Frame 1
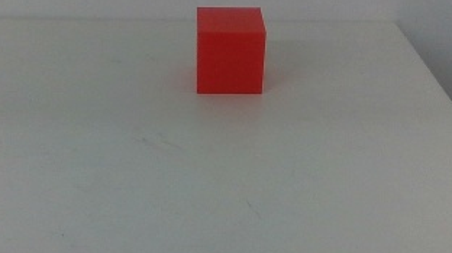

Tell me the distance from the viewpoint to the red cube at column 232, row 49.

47.4 cm.

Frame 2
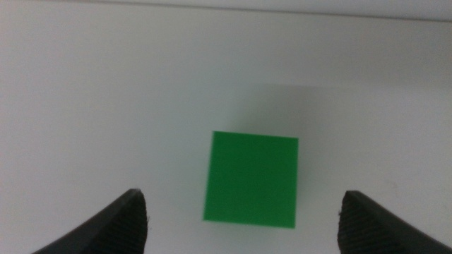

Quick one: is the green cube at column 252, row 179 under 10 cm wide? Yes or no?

Yes.

